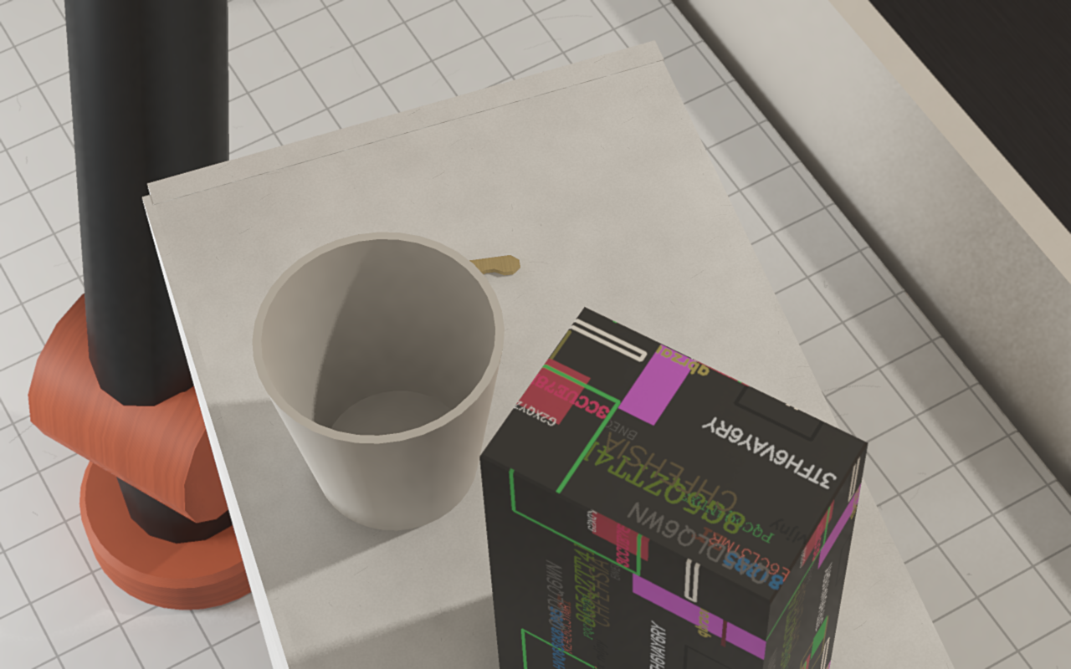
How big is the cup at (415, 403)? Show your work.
Real size: about 10.3 cm
Opposite edges: (325, 244), (466, 493)
Apparent size = sqrt((466 - 325)^2 + (493 - 244)^2) = 286 px
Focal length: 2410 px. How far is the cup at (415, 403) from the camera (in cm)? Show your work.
Distance = focal length * real size / apparent size = 2410 * 10.3 / 286 = 86.8 cm
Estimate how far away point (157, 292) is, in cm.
119.0
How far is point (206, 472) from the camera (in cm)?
126.5
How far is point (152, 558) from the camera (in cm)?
135.8
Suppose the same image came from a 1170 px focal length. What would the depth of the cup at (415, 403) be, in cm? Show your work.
Distance = focal length * real size / apparent size = 1170 * 10.3 / 286 = 42.1 cm
